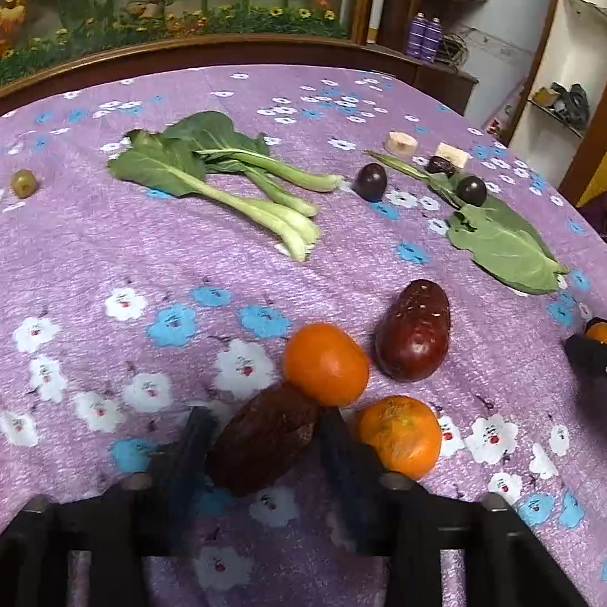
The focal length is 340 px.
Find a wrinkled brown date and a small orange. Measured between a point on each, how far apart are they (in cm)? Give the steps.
Wrinkled brown date: at (262, 442), depth ≈ 10.6 cm
Small orange: at (323, 362), depth ≈ 11.5 cm
Difference in the image plane ≈ 3.3 cm
Depth difference = 11.5 - 10.6 = 0.9 cm
Straight-line distance = sqrt(difference in the image plane^2 + depth difference^2) = sqrt(3.3^2 + 0.9^2) = 3.4 cm
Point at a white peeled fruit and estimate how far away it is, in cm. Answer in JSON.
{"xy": [398, 144], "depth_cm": 26.6}
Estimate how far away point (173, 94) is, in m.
0.341
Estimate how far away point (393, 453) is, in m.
0.099
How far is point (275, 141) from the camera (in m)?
0.267
